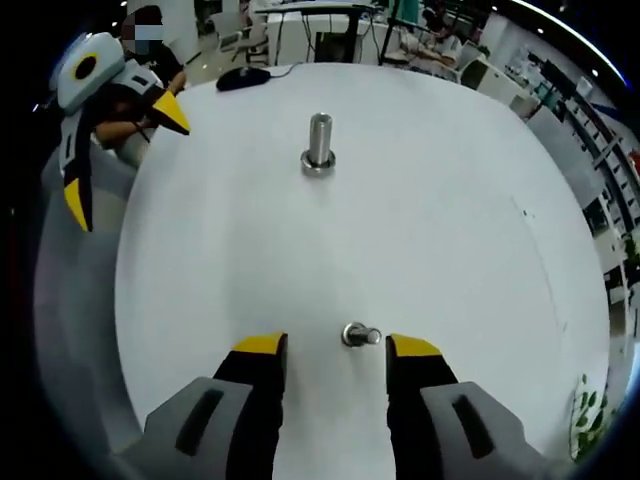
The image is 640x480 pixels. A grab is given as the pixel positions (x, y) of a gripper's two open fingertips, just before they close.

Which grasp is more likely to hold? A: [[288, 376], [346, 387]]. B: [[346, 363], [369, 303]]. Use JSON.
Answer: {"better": "B", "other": "misses"}

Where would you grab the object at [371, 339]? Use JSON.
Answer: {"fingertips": [[336, 336], [383, 335]]}

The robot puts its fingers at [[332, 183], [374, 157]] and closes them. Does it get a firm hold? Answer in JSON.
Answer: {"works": false, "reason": "misses"}

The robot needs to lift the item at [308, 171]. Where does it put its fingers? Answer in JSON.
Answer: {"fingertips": [[298, 156], [340, 134]]}

